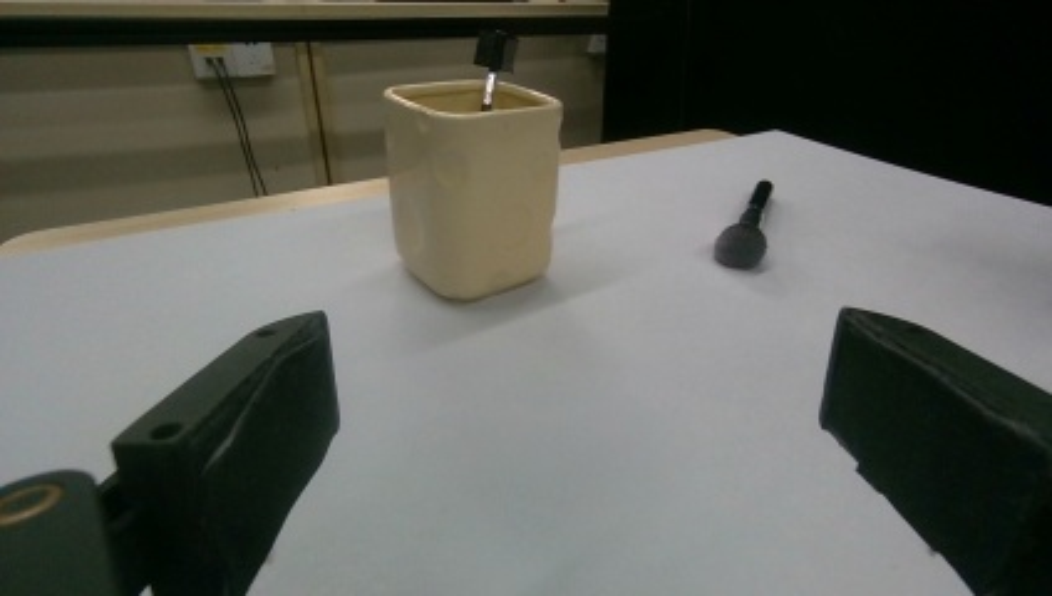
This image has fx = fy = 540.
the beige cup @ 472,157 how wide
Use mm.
Around 95 mm, I'd say.
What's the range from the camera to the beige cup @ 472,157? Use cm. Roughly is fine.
About 27 cm.
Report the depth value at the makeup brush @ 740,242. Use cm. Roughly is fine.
Roughly 36 cm from the viewpoint.
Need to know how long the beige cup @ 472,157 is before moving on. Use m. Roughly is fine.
I'd say 0.14 m.
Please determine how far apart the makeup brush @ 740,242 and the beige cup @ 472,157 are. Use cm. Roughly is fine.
Best guess: 20 cm.
